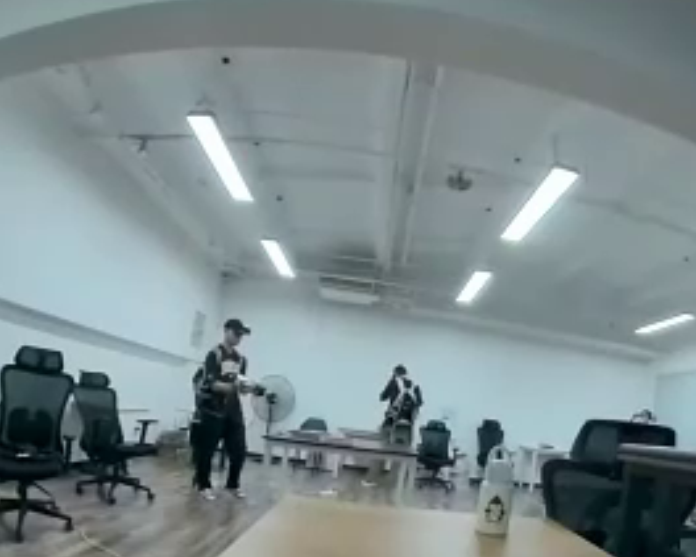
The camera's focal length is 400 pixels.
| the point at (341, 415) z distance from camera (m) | 5.73 |
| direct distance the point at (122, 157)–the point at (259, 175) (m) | 1.39 |
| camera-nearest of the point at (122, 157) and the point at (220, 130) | point at (220, 130) |
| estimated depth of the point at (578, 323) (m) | 5.78 |
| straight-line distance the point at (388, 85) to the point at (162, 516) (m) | 3.69 |
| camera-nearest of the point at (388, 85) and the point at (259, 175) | point at (388, 85) |
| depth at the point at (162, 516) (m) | 2.59 |
